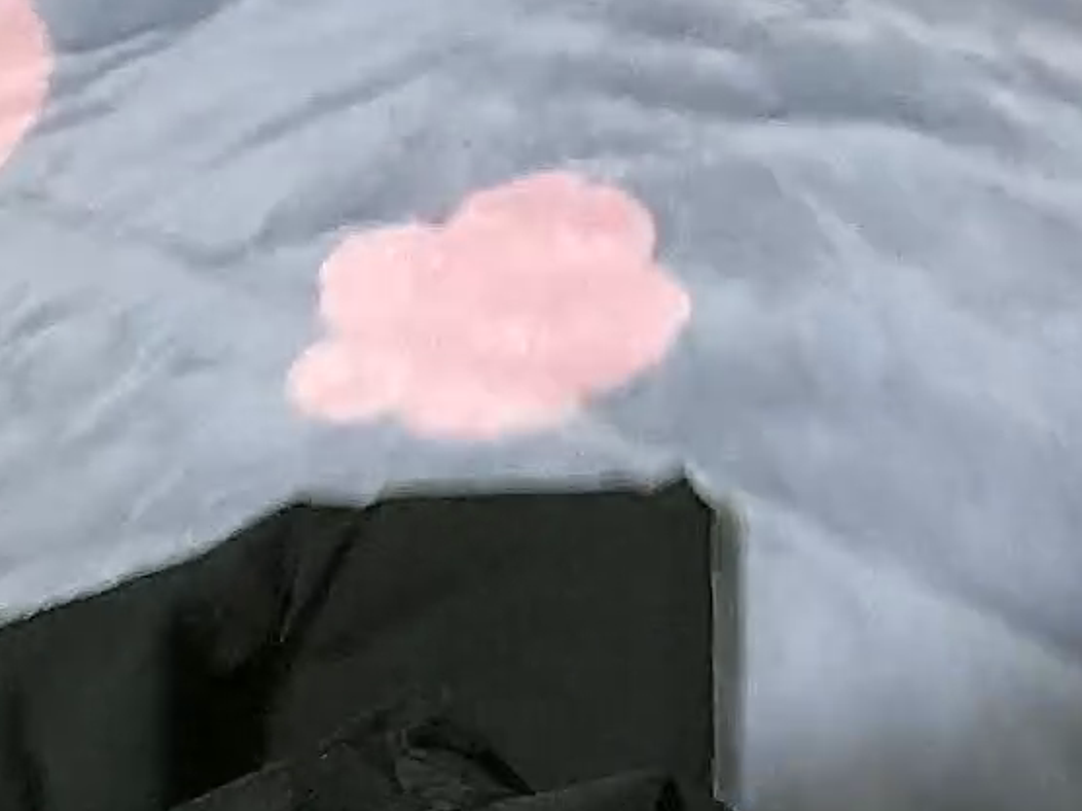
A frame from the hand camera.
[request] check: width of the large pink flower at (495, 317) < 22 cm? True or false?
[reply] True
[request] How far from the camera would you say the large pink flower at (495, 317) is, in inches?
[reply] 16.6 in
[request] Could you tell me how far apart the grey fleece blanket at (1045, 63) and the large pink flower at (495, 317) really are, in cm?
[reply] 23.5 cm
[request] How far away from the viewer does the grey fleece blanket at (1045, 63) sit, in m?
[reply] 0.363 m
